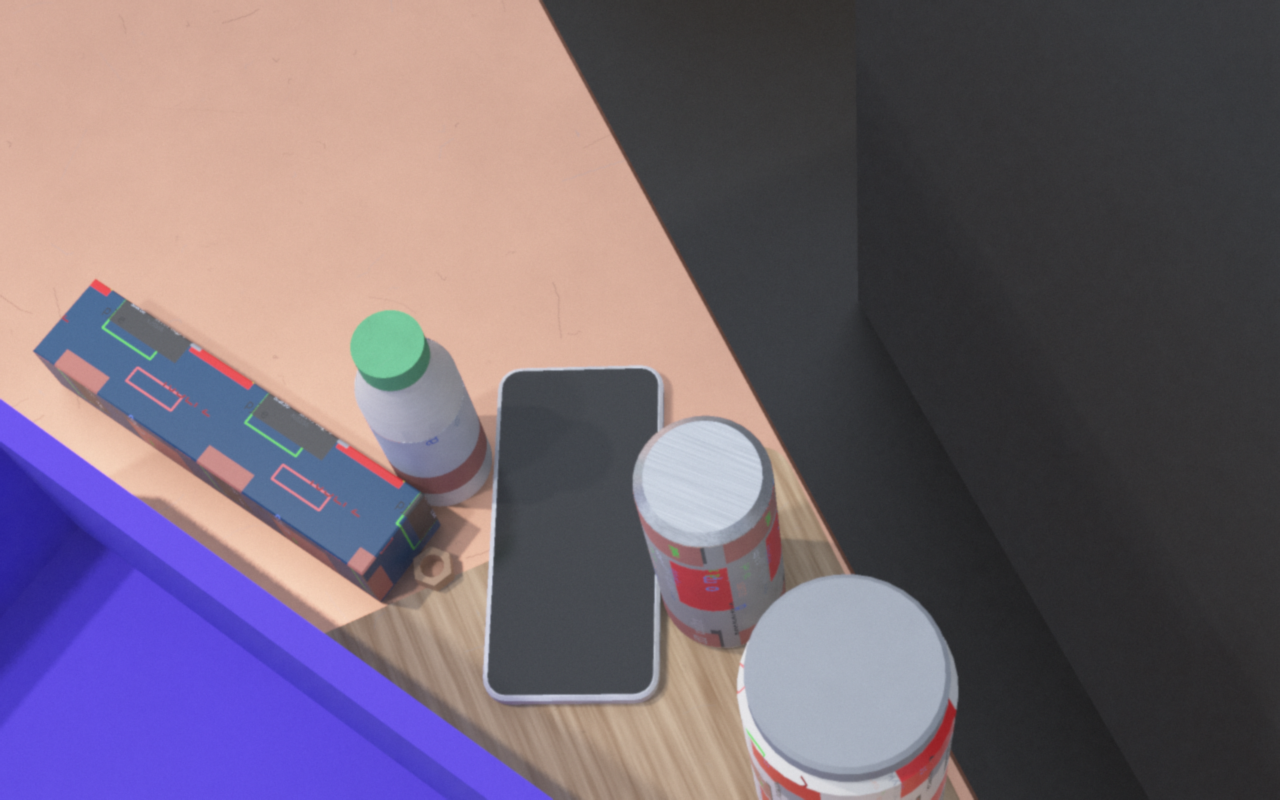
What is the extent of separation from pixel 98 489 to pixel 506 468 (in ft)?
0.615

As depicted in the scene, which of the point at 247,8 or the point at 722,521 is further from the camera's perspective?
the point at 247,8

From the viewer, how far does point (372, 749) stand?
0.875 metres

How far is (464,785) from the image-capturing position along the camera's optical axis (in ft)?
2.481

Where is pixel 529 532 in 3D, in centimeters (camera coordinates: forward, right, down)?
(90.3, -4.8, 5.8)

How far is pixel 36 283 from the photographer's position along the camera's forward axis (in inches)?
38.98

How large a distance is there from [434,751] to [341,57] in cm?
41.2

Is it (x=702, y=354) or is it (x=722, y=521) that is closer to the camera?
(x=722, y=521)

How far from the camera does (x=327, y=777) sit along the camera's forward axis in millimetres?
872

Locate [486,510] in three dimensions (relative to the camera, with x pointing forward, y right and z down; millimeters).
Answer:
(919, -68, 49)

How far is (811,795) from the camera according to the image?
28.64 inches

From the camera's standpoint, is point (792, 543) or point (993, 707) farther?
point (993, 707)

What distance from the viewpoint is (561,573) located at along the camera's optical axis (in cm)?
89.3

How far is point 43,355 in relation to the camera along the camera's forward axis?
3.049 feet

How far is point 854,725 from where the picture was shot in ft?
2.316

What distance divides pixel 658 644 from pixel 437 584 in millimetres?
101

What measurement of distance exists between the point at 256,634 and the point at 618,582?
0.167 m
